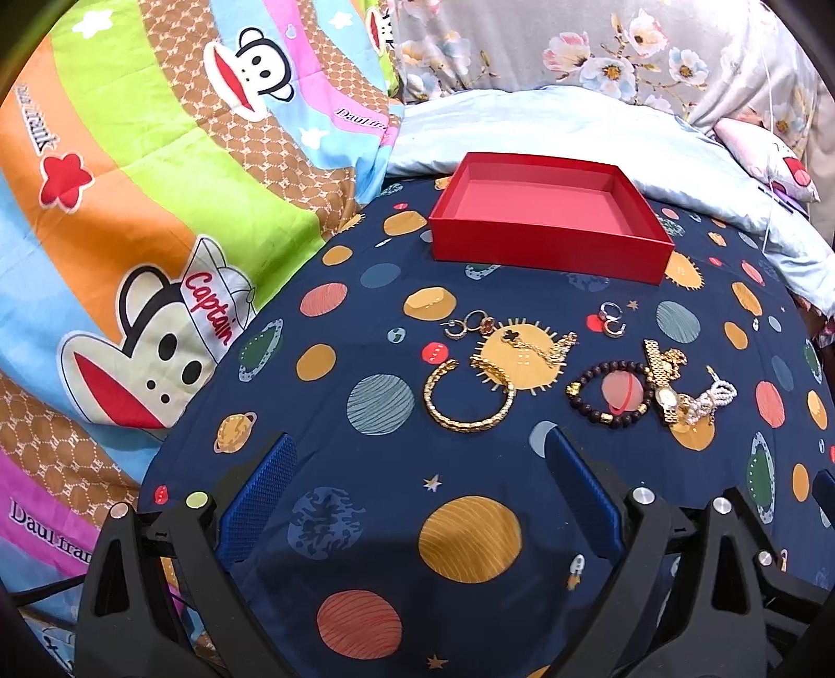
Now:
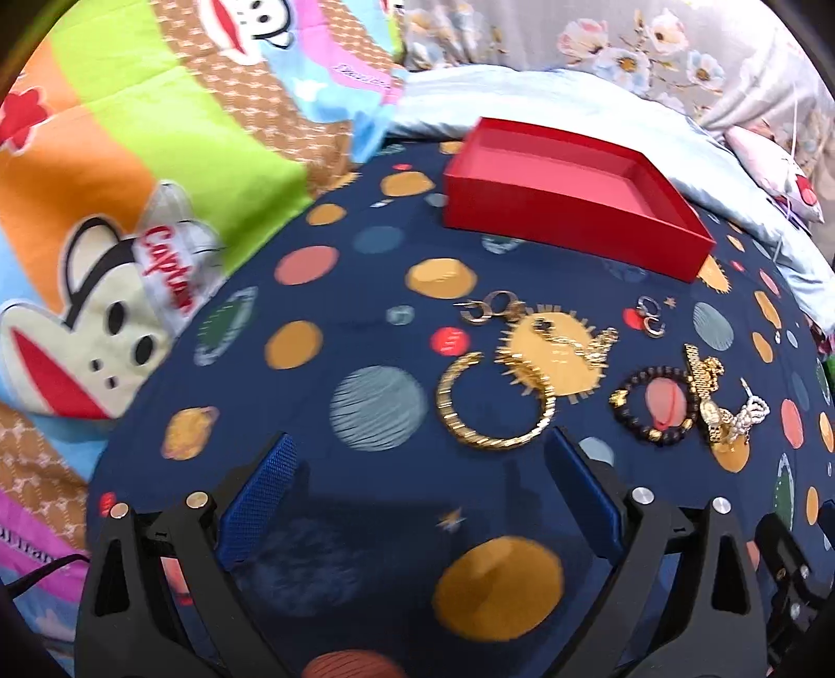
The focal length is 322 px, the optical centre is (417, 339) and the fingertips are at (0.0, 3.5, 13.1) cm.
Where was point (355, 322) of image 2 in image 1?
[361, 343]
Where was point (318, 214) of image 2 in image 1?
[330, 255]
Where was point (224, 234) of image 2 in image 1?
[253, 277]
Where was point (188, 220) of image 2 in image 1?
[223, 267]
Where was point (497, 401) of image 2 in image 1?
[471, 395]
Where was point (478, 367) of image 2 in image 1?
[455, 371]
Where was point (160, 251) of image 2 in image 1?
[202, 292]
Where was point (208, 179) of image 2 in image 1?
[235, 231]
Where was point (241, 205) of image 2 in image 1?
[265, 252]
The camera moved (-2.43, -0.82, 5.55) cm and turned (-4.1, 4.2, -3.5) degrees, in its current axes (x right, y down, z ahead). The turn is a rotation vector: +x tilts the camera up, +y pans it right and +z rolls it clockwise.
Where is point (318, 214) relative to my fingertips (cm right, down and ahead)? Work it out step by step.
Match in image 1: (330, 255)
Lens distortion: too large to triangulate
Depth: about 29.3 cm
Right of the camera: about -10.0 cm
Down from the camera: about -12.5 cm
Offset = (right, down, depth) - fingertips = (-10.0, -12.5, 29.3) - (0.0, 3.5, 13.1) = (-10.0, -16.0, 16.2) cm
Would the fingertips close on that exact spot? no
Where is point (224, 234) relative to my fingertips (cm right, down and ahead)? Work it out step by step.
Match in image 1: (253, 277)
Lens distortion: too large to triangulate
Depth: about 23.0 cm
Right of the camera: about -16.7 cm
Down from the camera: about -9.0 cm
Offset = (right, down, depth) - fingertips = (-16.7, -9.0, 23.0) - (0.0, 3.5, 13.1) = (-16.7, -12.5, 9.9) cm
Would the fingertips close on that exact spot? no
